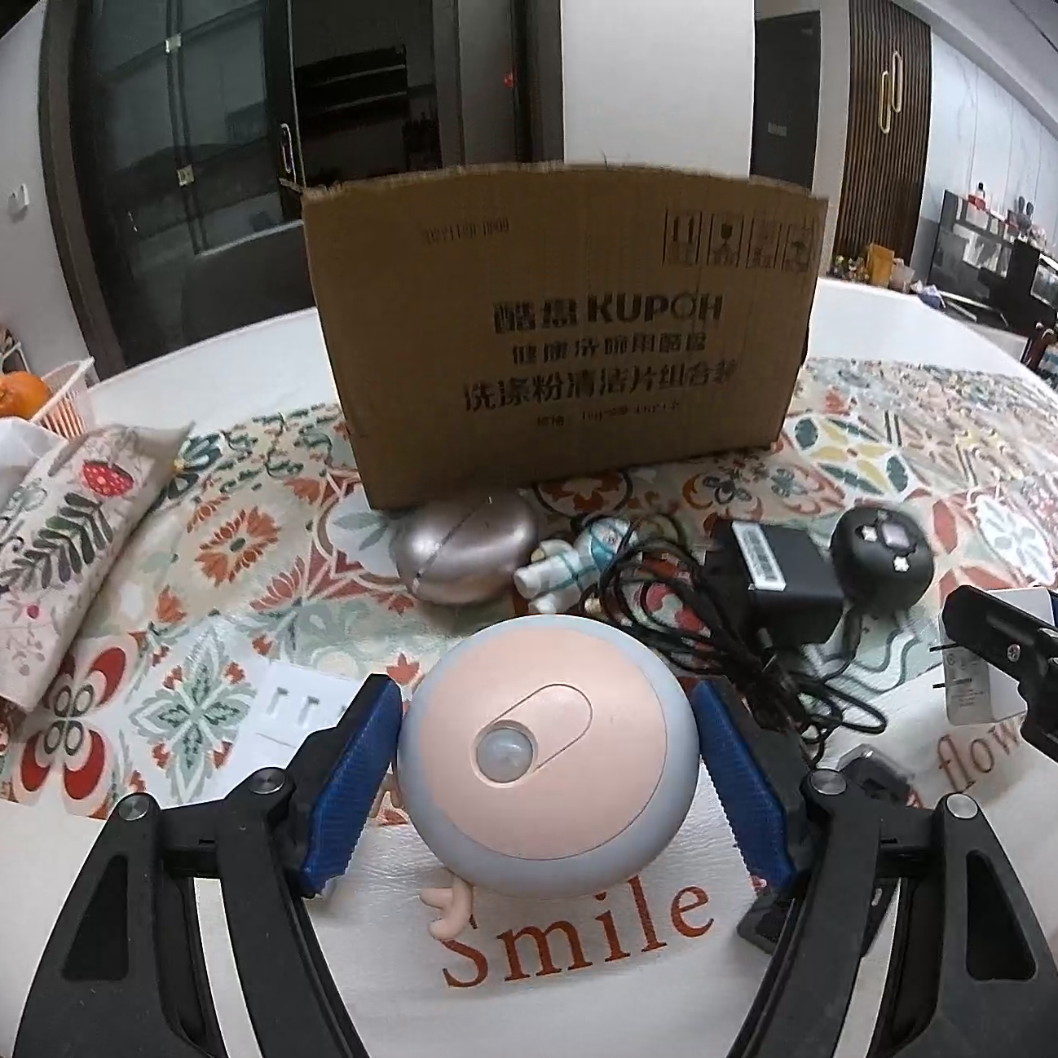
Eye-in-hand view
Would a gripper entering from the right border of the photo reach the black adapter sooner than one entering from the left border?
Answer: Yes.
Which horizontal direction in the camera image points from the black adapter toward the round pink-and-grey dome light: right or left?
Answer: Left.
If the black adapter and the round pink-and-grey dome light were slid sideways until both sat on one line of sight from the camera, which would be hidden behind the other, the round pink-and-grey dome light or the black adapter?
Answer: The black adapter.
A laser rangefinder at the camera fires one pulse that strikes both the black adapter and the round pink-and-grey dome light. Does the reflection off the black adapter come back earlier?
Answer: No.
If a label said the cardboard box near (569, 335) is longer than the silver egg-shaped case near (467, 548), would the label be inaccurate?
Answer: No.
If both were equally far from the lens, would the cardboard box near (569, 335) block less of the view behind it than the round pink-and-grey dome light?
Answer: No.
